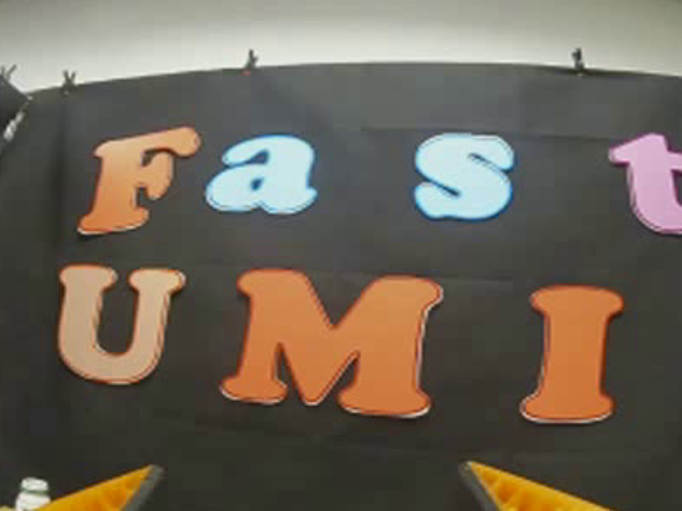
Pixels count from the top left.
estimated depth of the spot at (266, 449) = 90.7cm
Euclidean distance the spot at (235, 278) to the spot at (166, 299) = 14.4cm
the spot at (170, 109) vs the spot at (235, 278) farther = the spot at (170, 109)
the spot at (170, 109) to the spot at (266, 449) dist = 85.1cm
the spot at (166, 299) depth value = 102.7cm
